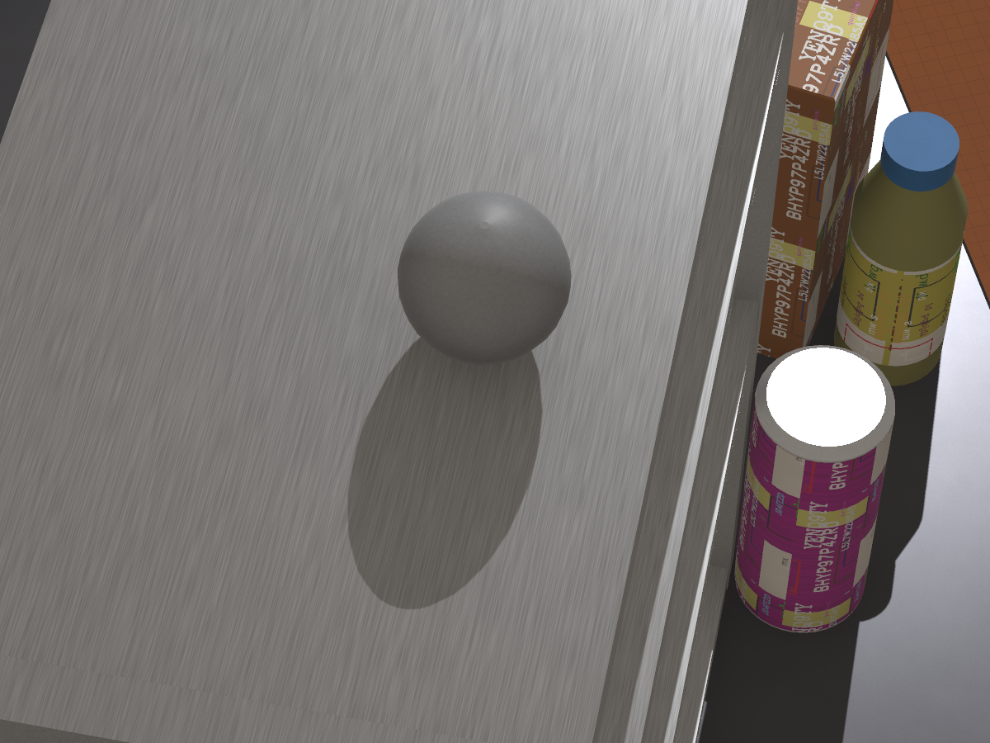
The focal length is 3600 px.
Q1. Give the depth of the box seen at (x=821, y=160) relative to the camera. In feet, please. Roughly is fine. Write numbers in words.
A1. Five feet.

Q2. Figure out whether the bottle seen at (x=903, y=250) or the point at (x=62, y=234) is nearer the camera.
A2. The point at (x=62, y=234).

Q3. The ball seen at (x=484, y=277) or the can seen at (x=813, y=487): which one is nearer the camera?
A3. The ball.

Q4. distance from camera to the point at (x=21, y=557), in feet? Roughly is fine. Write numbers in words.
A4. Three feet.

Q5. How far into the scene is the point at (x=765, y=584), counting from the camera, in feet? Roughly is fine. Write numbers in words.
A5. Five feet.

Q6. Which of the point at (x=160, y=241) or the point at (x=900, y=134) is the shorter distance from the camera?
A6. The point at (x=160, y=241).

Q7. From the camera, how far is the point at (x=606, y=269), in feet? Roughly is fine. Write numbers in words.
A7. Three feet.

